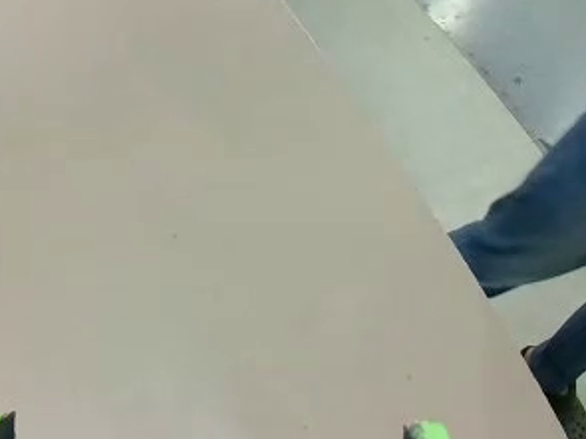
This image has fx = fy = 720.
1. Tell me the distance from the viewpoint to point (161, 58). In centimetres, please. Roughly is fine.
62 cm.
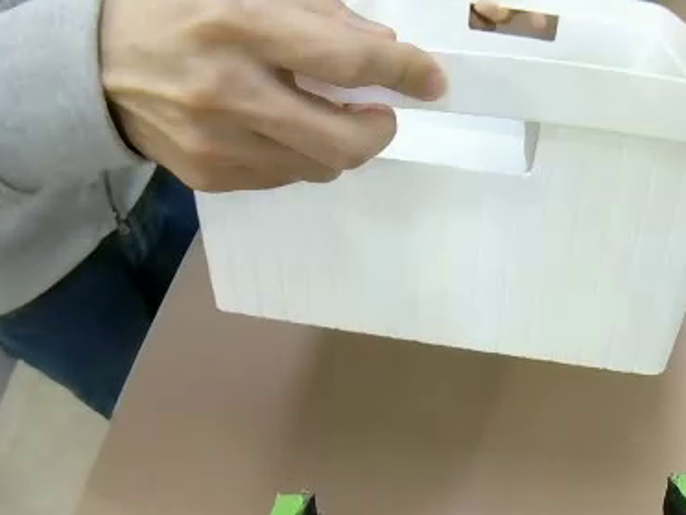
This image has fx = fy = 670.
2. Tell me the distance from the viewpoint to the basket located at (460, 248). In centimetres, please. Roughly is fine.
32 cm.
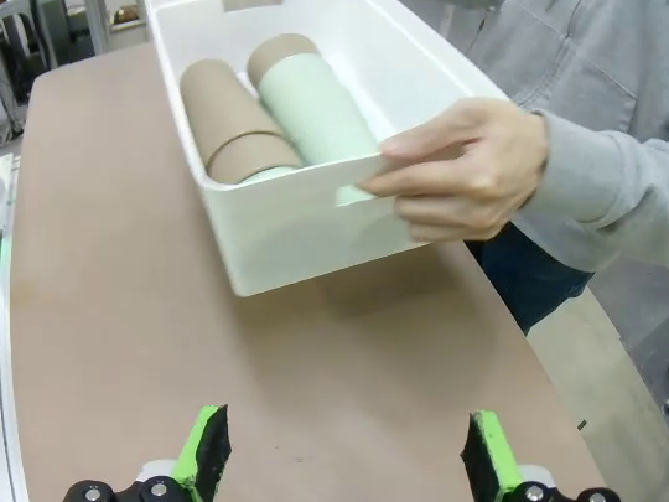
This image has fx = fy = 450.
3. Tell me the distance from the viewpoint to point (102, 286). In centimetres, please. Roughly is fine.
50 cm.
